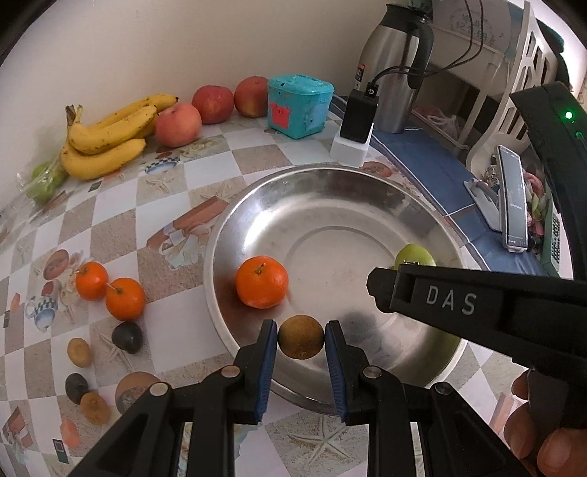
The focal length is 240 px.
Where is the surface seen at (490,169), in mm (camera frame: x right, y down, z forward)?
(417, -161, 367)

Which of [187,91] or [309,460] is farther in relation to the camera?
[187,91]

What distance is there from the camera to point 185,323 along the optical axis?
168mm

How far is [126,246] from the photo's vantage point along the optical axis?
0.666 ft

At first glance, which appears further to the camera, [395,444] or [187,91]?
[187,91]

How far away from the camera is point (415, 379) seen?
0.442 feet

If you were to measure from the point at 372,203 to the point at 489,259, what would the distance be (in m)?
0.185

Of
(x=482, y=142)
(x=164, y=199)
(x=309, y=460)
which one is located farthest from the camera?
(x=482, y=142)

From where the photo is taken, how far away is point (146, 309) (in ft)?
0.557

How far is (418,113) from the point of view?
504 millimetres

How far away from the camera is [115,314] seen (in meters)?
0.143

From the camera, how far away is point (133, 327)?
0.478 feet

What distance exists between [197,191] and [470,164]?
1.652 ft

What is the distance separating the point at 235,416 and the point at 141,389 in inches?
5.27

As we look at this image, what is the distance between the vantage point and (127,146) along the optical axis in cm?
27.0

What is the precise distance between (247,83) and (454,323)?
432 mm

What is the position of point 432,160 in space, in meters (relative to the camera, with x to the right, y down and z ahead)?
(0.250, -0.148, 0.366)

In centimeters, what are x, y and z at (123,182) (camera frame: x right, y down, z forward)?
(-22.8, -8.3, 25.9)

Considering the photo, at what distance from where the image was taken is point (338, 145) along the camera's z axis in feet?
0.984

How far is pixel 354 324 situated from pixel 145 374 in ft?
0.572

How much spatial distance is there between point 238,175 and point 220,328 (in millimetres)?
191

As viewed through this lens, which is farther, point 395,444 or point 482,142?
point 482,142

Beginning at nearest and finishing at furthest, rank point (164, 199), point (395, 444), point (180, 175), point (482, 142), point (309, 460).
1. point (395, 444)
2. point (309, 460)
3. point (164, 199)
4. point (180, 175)
5. point (482, 142)
